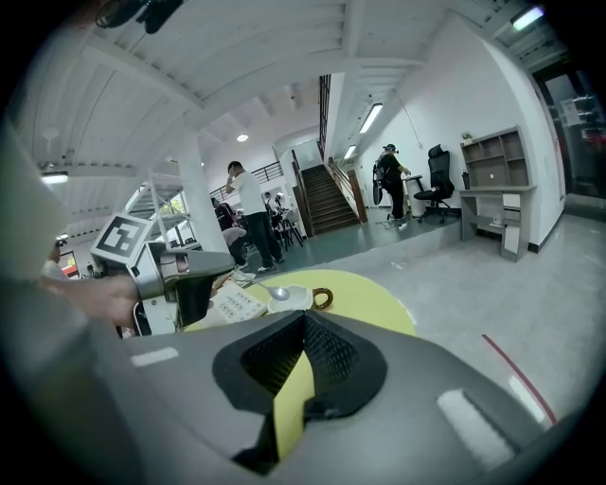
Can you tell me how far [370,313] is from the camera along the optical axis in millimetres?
248

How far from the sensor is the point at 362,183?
4810 millimetres

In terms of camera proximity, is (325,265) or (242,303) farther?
(325,265)

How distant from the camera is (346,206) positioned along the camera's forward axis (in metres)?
3.833

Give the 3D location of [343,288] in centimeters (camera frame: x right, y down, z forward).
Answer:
(10.3, 12.8, 35.9)

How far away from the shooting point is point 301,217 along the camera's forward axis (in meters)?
3.393

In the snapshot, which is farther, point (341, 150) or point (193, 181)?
point (341, 150)

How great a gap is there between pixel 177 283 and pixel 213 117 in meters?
2.355

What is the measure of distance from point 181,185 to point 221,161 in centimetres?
692.4

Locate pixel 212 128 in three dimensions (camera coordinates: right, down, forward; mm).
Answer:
(-4171, -5076, 4856)

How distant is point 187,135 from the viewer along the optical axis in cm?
134.0

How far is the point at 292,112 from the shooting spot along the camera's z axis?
18.614 ft

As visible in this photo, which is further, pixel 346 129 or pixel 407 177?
pixel 346 129

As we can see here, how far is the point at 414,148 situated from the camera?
2.016m

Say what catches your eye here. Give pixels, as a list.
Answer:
- spoon [280,294]

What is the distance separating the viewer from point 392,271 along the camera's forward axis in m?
1.483

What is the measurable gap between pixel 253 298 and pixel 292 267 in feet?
5.194

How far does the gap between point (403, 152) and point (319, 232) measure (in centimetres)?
261.7
